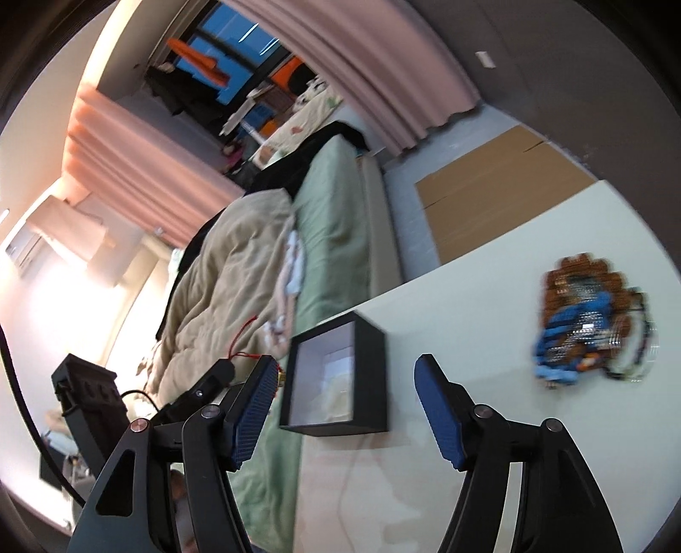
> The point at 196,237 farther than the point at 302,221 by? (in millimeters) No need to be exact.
110mm
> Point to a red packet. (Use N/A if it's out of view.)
N/A
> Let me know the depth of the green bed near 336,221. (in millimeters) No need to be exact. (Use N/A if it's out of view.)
653mm
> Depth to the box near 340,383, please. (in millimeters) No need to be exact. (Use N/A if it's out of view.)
301mm
